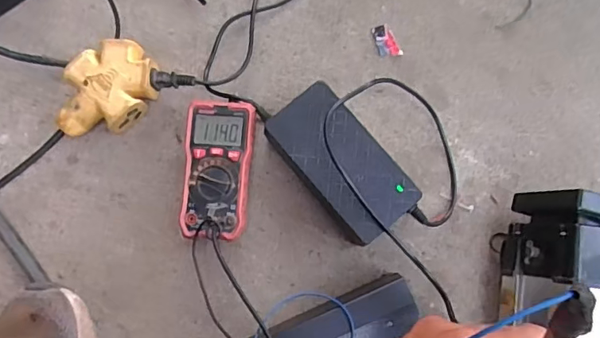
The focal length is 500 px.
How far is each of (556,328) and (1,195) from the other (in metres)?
0.542

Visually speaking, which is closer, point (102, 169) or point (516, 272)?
point (516, 272)

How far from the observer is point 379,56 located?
558 millimetres

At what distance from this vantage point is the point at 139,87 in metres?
0.519

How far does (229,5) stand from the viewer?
1.859 feet

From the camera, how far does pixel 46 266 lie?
0.529 m

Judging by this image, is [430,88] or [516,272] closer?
[516,272]

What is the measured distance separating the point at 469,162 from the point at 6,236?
49.3cm

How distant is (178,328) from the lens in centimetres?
51.7

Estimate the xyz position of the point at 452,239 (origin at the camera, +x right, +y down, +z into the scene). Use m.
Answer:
(0.161, 0.075, 0.532)

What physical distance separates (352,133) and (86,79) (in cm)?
27.8

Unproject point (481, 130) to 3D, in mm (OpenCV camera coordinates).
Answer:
(196, -41, 545)

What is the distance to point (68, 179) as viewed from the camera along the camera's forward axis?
1.794 feet

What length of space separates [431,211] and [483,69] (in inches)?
6.67

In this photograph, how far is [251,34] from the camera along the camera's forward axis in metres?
0.554

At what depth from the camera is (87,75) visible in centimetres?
52.0

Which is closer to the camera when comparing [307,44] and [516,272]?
[516,272]

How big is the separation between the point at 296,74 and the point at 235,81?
0.068 meters

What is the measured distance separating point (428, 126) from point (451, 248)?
132mm

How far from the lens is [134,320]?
1.706 ft

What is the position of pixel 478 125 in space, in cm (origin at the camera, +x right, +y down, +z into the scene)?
(19.3, -4.7, 54.6)
